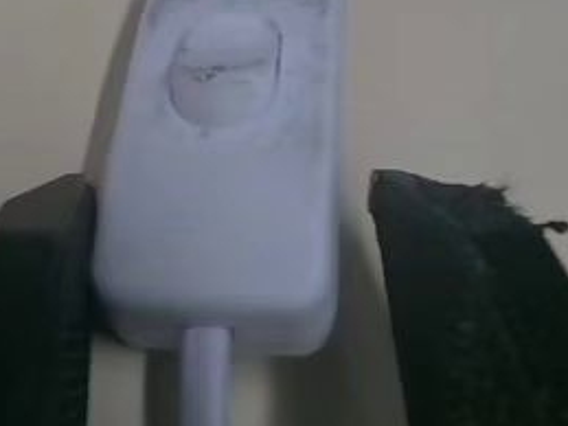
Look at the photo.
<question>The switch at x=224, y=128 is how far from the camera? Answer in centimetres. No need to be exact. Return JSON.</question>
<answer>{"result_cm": 10}</answer>
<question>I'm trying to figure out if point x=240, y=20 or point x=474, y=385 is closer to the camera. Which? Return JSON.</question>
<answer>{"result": "point x=474, y=385"}</answer>
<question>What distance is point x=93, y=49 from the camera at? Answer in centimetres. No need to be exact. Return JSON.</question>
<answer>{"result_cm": 11}</answer>
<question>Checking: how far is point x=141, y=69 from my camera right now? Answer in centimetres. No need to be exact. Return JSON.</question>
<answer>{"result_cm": 10}</answer>
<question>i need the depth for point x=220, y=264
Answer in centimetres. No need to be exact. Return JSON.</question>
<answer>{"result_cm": 9}</answer>
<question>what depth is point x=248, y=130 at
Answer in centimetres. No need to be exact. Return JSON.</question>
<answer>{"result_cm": 10}</answer>
